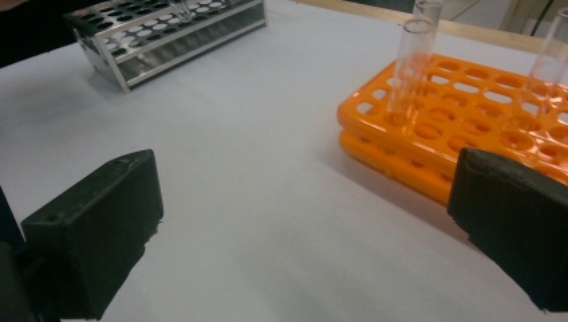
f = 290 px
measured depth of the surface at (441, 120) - 20.3 cm
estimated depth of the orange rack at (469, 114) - 20.0 cm
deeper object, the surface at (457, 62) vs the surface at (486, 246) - the surface at (457, 62)
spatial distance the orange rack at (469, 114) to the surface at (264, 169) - 15.7 cm
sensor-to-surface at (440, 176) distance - 19.3 cm
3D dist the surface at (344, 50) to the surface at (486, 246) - 35.4 cm
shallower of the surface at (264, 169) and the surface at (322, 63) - the surface at (264, 169)
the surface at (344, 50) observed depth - 38.5 cm
